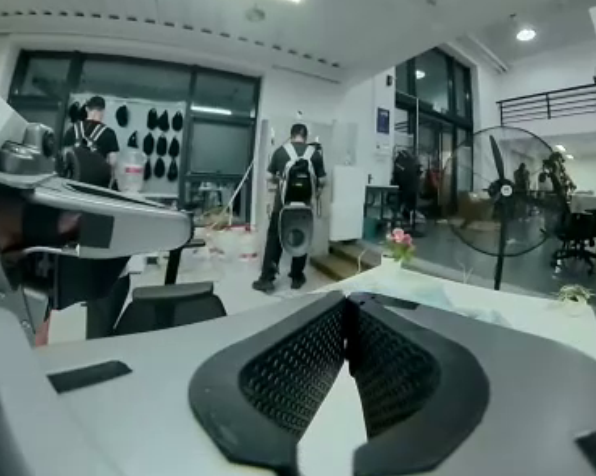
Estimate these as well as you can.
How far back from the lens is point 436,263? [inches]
around 89.0 inches
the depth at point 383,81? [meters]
around 3.557 meters
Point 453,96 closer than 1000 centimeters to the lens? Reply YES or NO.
YES
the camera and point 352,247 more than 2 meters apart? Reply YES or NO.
YES
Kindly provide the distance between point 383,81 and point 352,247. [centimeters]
around 303.1 centimeters
